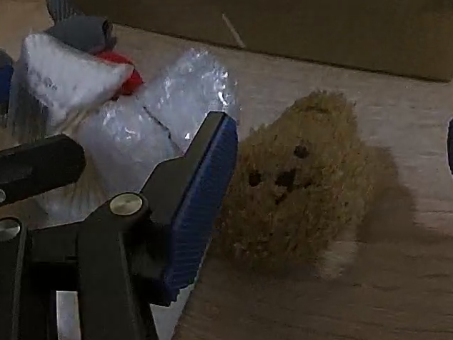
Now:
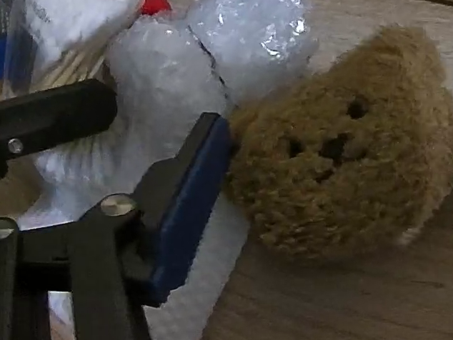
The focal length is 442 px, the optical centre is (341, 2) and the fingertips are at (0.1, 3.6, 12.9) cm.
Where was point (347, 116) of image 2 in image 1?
[295, 155]
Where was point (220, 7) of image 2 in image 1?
[168, 88]
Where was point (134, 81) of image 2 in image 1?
[97, 141]
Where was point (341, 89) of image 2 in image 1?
[288, 136]
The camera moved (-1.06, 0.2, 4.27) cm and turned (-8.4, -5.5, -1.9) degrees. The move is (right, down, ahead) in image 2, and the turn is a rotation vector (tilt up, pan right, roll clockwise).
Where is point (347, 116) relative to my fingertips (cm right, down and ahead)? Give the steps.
Match in image 1: (295, 155)
Lens distortion: too large to triangulate
Depth: about 10.9 cm
Right of the camera = (x - centre x) * depth / focal length = (347 - 341) * 10.9 / 442 = 0.1 cm
Down from the camera = (y - centre y) * depth / focal length = (116 - 2) * 10.9 / 442 = 2.8 cm
From the fingertips = (right, down, depth) - fingertips = (0.1, 2.8, 10.9) - (0.1, 3.6, 12.9) = (0.0, -0.8, -2.0) cm
Between the fingers? maybe
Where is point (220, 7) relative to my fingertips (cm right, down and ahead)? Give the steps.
Match in image 1: (168, 88)
Lens distortion: too large to triangulate
Depth: about 13.4 cm
Right of the camera = (x - centre x) * depth / focal length = (220 - 341) * 13.4 / 442 = -3.7 cm
Down from the camera = (y - centre y) * depth / focal length = (7 - 2) * 13.4 / 442 = 0.2 cm
From the fingertips = (right, down, depth) - fingertips = (-3.7, 0.2, 13.4) - (0.1, 3.6, 12.9) = (-3.8, -3.4, 0.5) cm
Between the fingers? no
